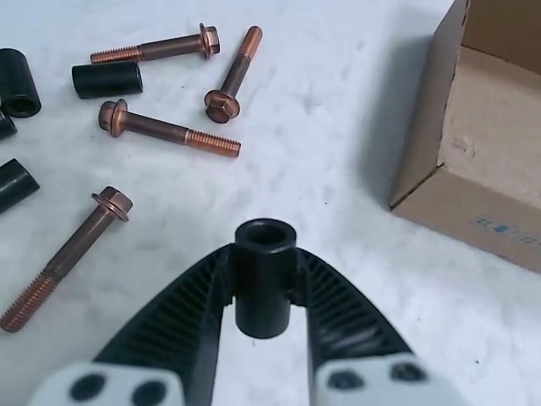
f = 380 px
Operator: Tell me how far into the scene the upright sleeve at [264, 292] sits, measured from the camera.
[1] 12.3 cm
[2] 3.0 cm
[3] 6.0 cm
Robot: [1]
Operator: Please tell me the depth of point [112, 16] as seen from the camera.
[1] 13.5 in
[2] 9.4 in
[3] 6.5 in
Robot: [2]
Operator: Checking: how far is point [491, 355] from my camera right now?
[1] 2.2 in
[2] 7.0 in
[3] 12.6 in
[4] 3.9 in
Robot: [2]
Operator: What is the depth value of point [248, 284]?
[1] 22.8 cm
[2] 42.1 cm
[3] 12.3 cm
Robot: [3]
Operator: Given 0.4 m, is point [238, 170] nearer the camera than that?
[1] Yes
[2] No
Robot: [1]
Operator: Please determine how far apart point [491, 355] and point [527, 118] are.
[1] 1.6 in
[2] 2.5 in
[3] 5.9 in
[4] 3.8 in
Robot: [3]
